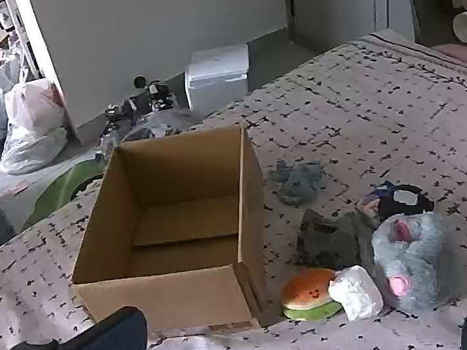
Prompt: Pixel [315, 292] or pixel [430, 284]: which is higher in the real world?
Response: pixel [430, 284]

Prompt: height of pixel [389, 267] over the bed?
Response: 5.1 cm

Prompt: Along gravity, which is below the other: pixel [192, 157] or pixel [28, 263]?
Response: pixel [28, 263]

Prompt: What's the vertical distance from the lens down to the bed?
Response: 37.0 cm

